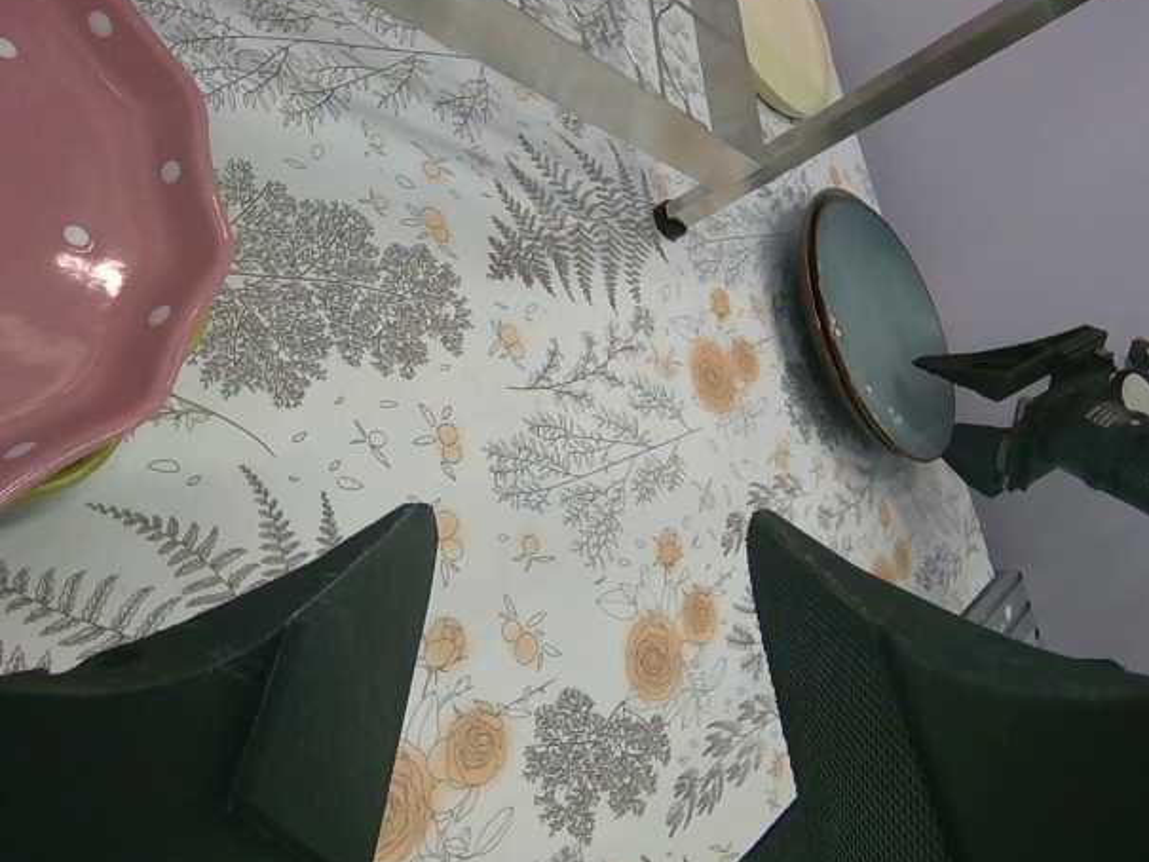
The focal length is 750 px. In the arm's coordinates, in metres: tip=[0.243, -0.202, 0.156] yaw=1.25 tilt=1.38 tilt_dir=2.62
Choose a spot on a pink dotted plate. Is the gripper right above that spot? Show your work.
Pink dotted plate: at (116, 257)
Spot straight below the gripper: (285, 610)
Gap right in the image ~ -0.076 m
Gap up in the image ~ 0.081 m
Image right, in the arm's axes = (cos(yaw), sin(yaw)) = (cos(1.25), sin(1.25)) = (0.315, 0.949)
Image up, in the arm's axes = (-sin(yaw), cos(yaw)) = (-0.949, 0.315)
Move = gap right * image right + gap up * image up = -0.076 * (0.315, 0.949) + 0.081 * (-0.949, 0.315) = (-0.101, -0.047) m
Goal = tip + move = (0.243, -0.202) + (-0.101, -0.047) = (0.142, -0.249) m
Distance to move = sqrt((-0.101)**2 + (-0.047)**2) = 0.111 m
Lined up (within 0.02 m)? 0.111 >= 0.02, so no
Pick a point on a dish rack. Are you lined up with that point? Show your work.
Dish rack: at (475, 10)
Spot straight below the gripper: (285, 610)
Gap right in the image ~ -0.003 m
Gap up in the image ~ 0.205 m
Image right, in the arm's axes = (cos(yaw), sin(yaw)) = (cos(1.25), sin(1.25)) = (0.315, 0.949)
Image up, in the arm's axes = (-sin(yaw), cos(yaw)) = (-0.949, 0.315)
Move = gap right * image right + gap up * image up = -0.003 * (0.315, 0.949) + 0.205 * (-0.949, 0.315) = (-0.195, 0.062) m
Goal = tip + move = (0.243, -0.202) + (-0.195, 0.062) = (0.048, -0.140) m
Distance to move = sqrt((-0.195)**2 + 0.062**2) = 0.205 m
Lined up (within 0.02 m)? 0.205 >= 0.02, so no
